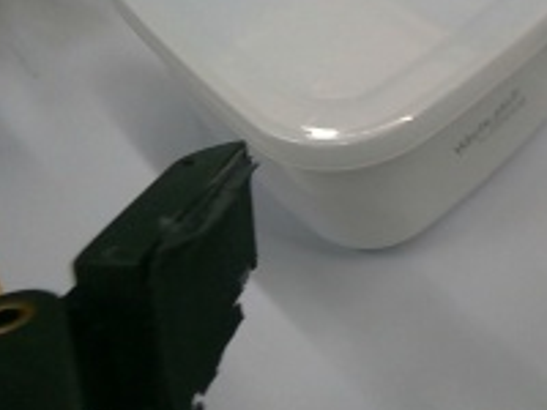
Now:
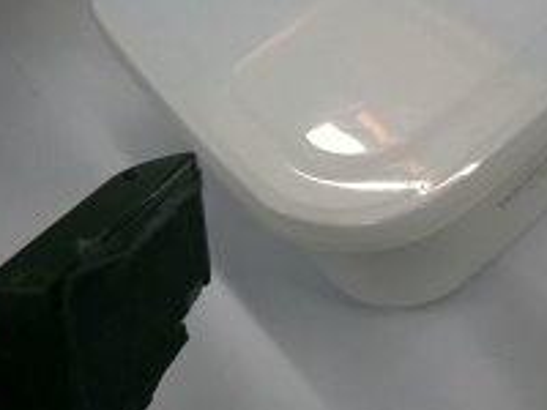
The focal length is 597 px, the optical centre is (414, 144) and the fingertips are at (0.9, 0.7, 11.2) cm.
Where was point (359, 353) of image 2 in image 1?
[331, 292]
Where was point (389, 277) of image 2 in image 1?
[358, 220]
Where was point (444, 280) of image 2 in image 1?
[406, 223]
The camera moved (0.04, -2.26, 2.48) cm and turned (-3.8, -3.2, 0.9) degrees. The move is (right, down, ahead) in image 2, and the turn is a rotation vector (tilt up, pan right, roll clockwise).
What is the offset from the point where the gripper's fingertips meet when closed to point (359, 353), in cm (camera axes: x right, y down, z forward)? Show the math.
Same point in image 1: (331, 292)
Lens distortion: small
Without the rotation = (331, 292) rotated by (3.8, 3.2, -0.9) degrees = (368, 251)
Shift in y = 251 - 353 = -102 px
Pixels from centre = 251 - 144 = 107 px
Depth = (focal length × move down - pixels from centre × move ahead) / shift = (597 × (-2.26) - 107 × 2.48) / (-102) = (-1349.22 - 265.36) / (-102) = -1614.58 / (-102) = 15.8 cm
Right of the camera = (x - centre x) × depth / focal length = (359 - 414) × 15.8 / 597 = -1.5 cm
Down from the camera = (y - centre y) × depth / focal length = (353 - 144) × 15.8 / 597 = 5.5 cm
From the fingertips = (right, down, depth) - fingertips = (-1.5, 5.5, 15.8) - (0.9, 0.7, 11.2) = (-2.4, 4.8, 4.6) cm
Between the fingers? no
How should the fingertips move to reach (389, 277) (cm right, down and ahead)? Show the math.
Same point in image 1: (358, 220)
Lens distortion: small
Without the rotation = (358, 220) rotated by (3.8, 3.2, -0.9) degrees = (393, 180)
Shift in y = 180 - 277 = -97 px
Pixels from centre = 180 - 144 = 36 px
Depth = (focal length × move down - pixels from centre × move ahead) / shift = (597 × (-2.26) - 36 × 2.48) / (-97) = (-1349.22 - 89.28) / (-97) = -1438.5 / (-97) = 14.8 cm
Right of the camera = (x - centre x) × depth / focal length = (389 - 414) × 14.8 / 597 = -0.6 cm
Down from the camera = (y - centre y) × depth / focal length = (277 - 144) × 14.8 / 597 = 3.3 cm
From the fingertips = (right, down, depth) - fingertips = (-0.6, 3.3, 14.8) - (0.9, 0.7, 11.2) = (-1.5, 2.6, 3.6) cm
Between the fingers? no
